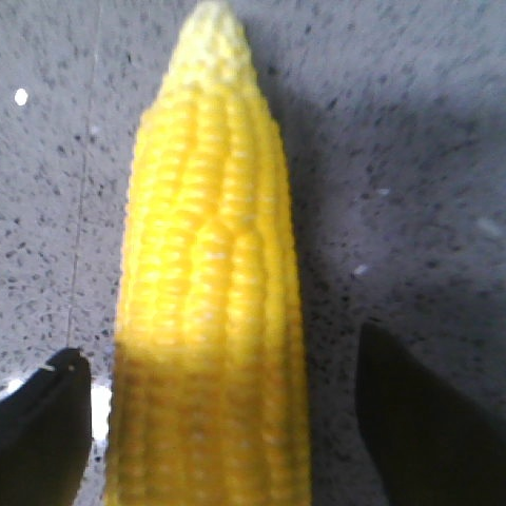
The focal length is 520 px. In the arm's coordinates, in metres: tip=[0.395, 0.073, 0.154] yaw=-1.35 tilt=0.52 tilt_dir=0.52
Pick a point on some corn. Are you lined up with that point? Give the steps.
Corn: pixel (210, 424)
Spot straight below the gripper: (230, 383)
Gap right in the image ≈ -0.004 m
Gap up in the image ≈ -0.007 m
Image right, in the arm's axes = (cos(yaw), sin(yaw)) = (cos(-1.35), sin(-1.35)) = (0.219, -0.976)
Image up, in the arm's axes = (-sin(yaw), cos(yaw)) = (0.976, 0.219)
Move = gap right × image right + gap up × image up = -0.004 × (0.219, -0.976) + (-0.007) × (0.976, 0.219) = (-0.008, 0.002) m
New position = tip + move = (0.395, 0.073) + (-0.008, 0.002) = (0.387, 0.075) m
Length of the move = √((-0.008)² + 0.002²) = 0.008 m
Lined up (within 0.02 m)? 0.008 < 0.02, so yes
